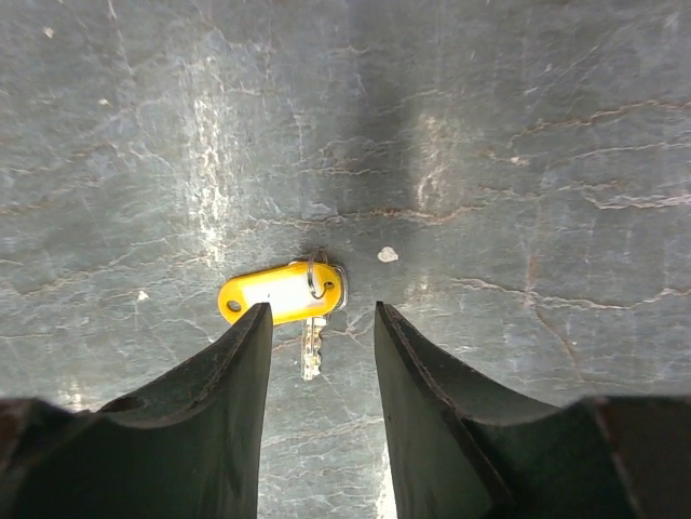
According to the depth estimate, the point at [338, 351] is 0.190 m from the camera.
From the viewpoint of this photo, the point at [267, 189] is 0.166 m away.
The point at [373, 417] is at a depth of 0.202 m.
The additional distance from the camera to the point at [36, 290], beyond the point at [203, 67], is 0.032 m.
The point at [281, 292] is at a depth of 0.174 m.
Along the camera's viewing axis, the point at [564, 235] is 0.170 m out.
